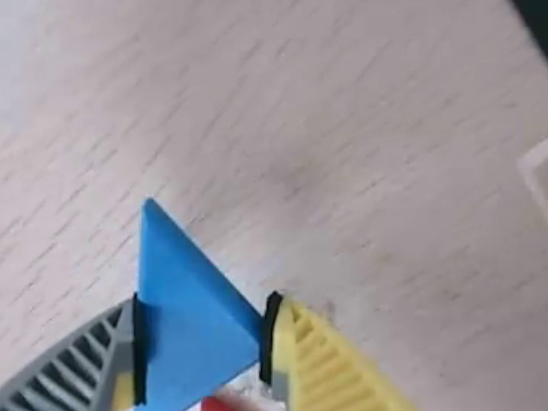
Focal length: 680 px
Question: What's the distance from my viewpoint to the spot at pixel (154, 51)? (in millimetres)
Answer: roughly 134 mm

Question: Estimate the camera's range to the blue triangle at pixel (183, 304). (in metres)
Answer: roughly 0.121 m

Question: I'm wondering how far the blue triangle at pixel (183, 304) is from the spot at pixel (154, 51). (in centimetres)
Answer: roughly 5.1 cm

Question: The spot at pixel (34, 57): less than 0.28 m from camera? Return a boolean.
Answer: true

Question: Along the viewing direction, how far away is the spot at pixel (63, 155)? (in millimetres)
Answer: roughly 141 mm

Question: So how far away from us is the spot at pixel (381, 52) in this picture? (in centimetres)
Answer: roughly 13.6 cm

